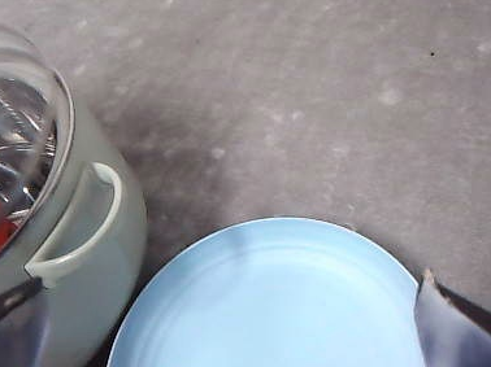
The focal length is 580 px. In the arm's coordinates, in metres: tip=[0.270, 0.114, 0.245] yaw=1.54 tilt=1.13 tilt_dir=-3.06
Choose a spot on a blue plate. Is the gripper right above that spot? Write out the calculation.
Blue plate: at (273, 349)
Going straight down, the gripper lands: below the image
Offset right in the image ~ -0.022 m
Offset up in the image ~ 0.098 m
Image right, in the arm's axes = (cos(yaw), sin(yaw)) = (cos(1.54), sin(1.54)) = (0.031, 1.000)
Image up, in the arm's axes = (-sin(yaw), cos(yaw)) = (-1.000, 0.031)
Move = offset right * image right + offset up * image up = -0.022 * (0.031, 1.000) + 0.098 * (-1.000, 0.031) = (-0.099, -0.019) m
Goal = tip + move = (0.270, 0.114) + (-0.099, -0.019) = (0.171, 0.095) m
Distance to move = sqrt((-0.099)**2 + (-0.019)**2) = 0.101 m
Lined up (within 0.02 m)? 0.101 >= 0.02, so no
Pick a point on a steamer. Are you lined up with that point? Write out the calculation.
Steamer: at (86, 260)
Going straight down, the gripper lands: below the image
Offset right in the image ~ -0.100 m
Offset up in the image ~ 0.101 m
Image right, in the arm's axes = (cos(yaw), sin(yaw)) = (cos(1.54), sin(1.54)) = (0.031, 1.000)
Image up, in the arm's axes = (-sin(yaw), cos(yaw)) = (-1.000, 0.031)
Move = offset right * image right + offset up * image up = -0.100 * (0.031, 1.000) + 0.101 * (-1.000, 0.031) = (-0.104, -0.097) m
Goal = tip + move = (0.270, 0.114) + (-0.104, -0.097) = (0.166, 0.017) m
Distance to move = sqrt((-0.104)**2 + (-0.097)**2) = 0.142 m
Lined up (within 0.02 m)? 0.142 >= 0.02, so no
